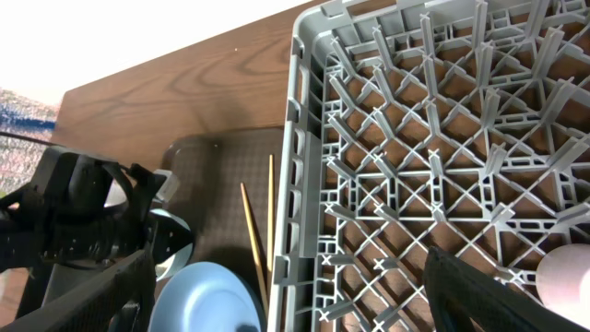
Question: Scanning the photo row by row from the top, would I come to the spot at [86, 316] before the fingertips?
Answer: No.

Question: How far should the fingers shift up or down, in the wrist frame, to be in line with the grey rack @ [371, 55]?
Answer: The up/down offset of the grey rack from the tool axis, in the gripper's frame, is 3.4cm up.

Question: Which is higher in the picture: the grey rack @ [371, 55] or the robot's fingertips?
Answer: In the picture, the grey rack @ [371, 55] appears higher than the robot's fingertips.

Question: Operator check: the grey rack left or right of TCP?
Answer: With the gripper as reference, the grey rack sits to the right.

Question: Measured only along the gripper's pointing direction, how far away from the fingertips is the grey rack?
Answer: The fingertips would draw even with the grey rack after a forward move of 39.6cm.

